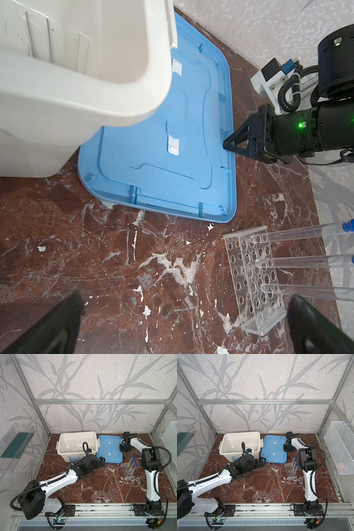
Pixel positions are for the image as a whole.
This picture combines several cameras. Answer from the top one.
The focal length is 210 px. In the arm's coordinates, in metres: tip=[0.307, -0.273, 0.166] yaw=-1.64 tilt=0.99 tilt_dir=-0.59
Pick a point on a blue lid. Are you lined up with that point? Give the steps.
Blue lid: pixel (166, 140)
Spot straight below the gripper: (85, 288)
Gap right in the image ≈ 0.082 m
Gap up in the image ≈ 0.183 m
Image right, in the arm's axes = (cos(yaw), sin(yaw)) = (cos(-1.64), sin(-1.64)) = (-0.069, -0.998)
Image up, in the arm's axes = (-sin(yaw), cos(yaw)) = (0.998, -0.069)
Move = gap right · image right + gap up · image up = 0.082 · (-0.069, -0.998) + 0.183 · (0.998, -0.069) = (0.177, -0.094) m
Target = tip + move = (0.307, -0.273) + (0.177, -0.094) = (0.484, -0.367) m
Distance to move = √(0.177² + (-0.094)²) = 0.200 m
Lined up (within 0.02 m)? 0.200 ≥ 0.02, so no
